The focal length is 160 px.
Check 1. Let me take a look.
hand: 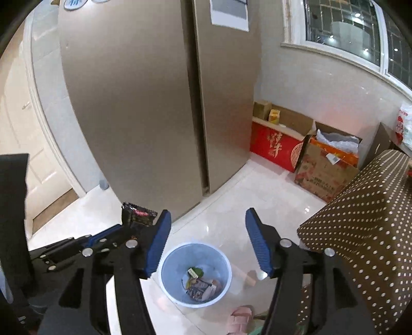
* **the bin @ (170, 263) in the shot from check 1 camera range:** 507 mm
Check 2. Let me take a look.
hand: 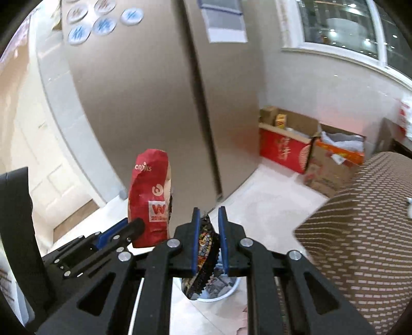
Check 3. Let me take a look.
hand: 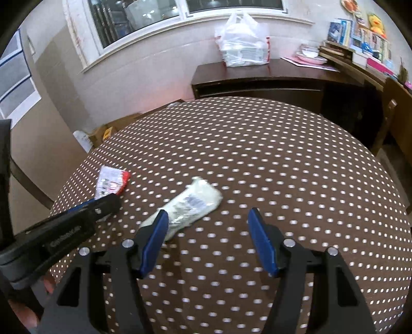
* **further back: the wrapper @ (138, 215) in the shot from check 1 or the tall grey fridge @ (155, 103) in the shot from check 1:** The tall grey fridge
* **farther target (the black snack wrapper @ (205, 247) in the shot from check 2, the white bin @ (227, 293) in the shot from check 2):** The white bin
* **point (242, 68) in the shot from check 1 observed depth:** 669 mm
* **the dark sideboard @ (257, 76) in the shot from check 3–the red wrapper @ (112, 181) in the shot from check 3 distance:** 592 mm
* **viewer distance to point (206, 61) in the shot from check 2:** 534 mm
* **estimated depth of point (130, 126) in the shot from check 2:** 471 mm
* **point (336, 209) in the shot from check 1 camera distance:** 202 mm
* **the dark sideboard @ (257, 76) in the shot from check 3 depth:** 507 mm
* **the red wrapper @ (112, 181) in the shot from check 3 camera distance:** 167 mm
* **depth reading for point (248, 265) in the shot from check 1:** 660 mm
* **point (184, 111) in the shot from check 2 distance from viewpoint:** 588 mm
